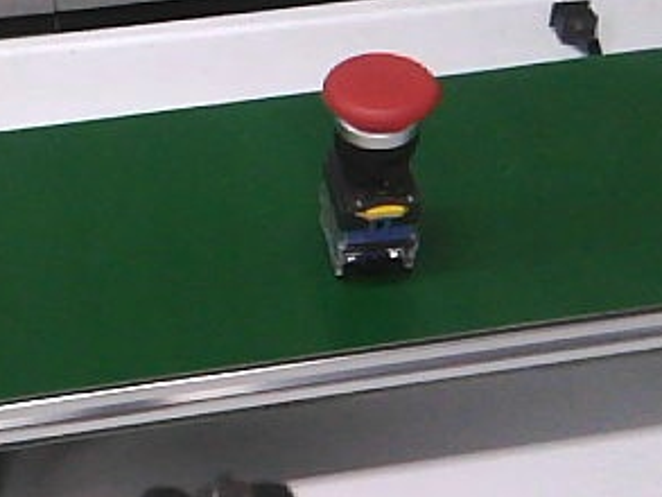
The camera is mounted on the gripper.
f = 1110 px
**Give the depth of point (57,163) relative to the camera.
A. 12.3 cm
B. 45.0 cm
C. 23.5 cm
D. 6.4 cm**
B

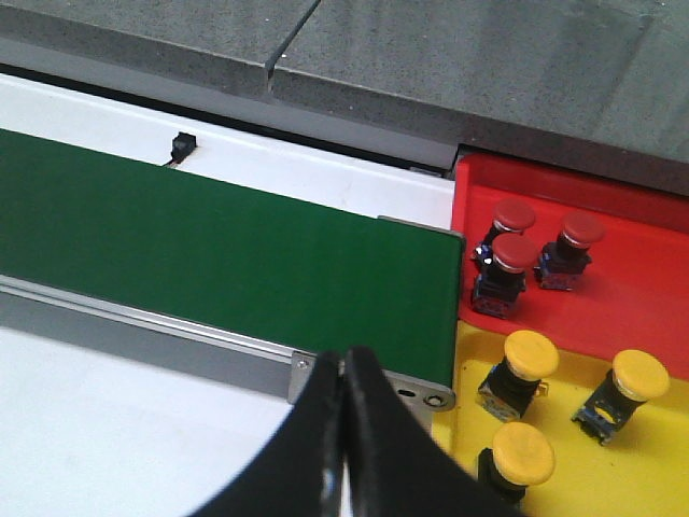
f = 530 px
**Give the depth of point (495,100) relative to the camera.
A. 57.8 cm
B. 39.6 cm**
A

